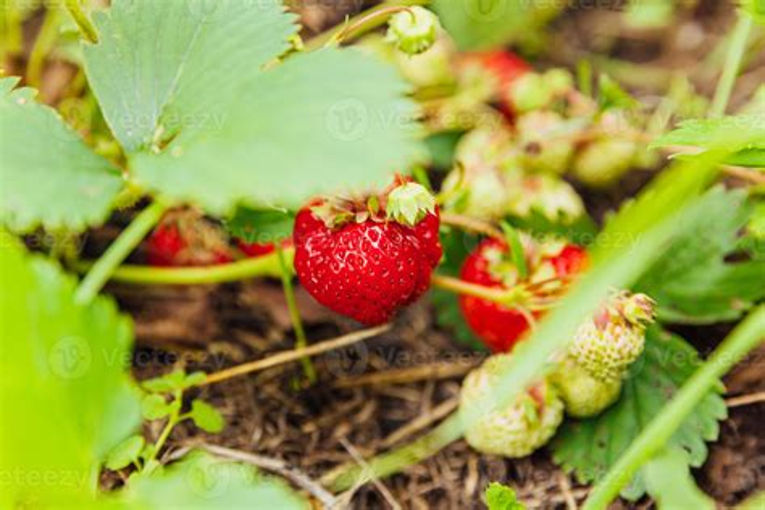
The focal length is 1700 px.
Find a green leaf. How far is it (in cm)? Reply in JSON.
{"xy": [294, 136], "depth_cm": 28.2}
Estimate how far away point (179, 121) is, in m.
0.30
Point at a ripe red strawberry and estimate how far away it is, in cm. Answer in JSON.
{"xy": [368, 252], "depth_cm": 31.7}
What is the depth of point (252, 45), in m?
0.31
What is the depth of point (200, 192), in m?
0.28
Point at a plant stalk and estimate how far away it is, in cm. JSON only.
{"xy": [199, 273], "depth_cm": 37.4}
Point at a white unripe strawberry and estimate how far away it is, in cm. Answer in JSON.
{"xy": [510, 418], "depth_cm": 34.3}
